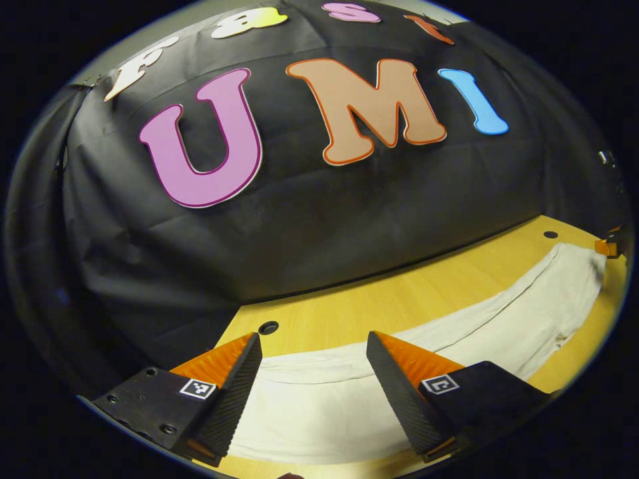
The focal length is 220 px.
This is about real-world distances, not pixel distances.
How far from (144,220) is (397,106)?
65.3cm

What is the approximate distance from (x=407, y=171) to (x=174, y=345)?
0.85 m

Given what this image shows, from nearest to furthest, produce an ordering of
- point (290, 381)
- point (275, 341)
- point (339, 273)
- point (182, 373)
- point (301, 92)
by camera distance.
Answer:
point (182, 373) → point (290, 381) → point (301, 92) → point (275, 341) → point (339, 273)

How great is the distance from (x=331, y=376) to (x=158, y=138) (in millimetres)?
637

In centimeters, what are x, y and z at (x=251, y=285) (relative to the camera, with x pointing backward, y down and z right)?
(-51.0, 13.3, -17.1)

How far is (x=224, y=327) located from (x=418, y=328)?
532 mm

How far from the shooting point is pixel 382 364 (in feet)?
0.35

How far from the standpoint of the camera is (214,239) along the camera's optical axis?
0.44m

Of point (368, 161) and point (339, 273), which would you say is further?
point (339, 273)

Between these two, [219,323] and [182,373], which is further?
[219,323]

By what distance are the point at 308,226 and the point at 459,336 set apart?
1.236ft

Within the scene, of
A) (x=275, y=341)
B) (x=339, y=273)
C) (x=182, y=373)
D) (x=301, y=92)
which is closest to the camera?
(x=182, y=373)

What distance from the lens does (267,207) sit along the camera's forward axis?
16.55 inches

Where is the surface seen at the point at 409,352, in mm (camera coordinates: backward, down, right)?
(-101, 75, 54)

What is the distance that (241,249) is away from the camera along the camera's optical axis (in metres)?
0.46

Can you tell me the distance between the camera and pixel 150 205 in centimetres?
38.1

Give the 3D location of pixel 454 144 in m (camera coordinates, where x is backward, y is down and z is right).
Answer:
(-0.381, -0.258, 0.321)

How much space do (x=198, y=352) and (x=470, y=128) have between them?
3.509 feet

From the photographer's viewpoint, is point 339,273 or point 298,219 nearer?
point 298,219

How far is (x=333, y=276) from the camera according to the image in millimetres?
511

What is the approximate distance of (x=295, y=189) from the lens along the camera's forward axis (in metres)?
0.41

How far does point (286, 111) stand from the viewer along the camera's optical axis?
34.1 centimetres

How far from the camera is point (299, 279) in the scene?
0.51 m
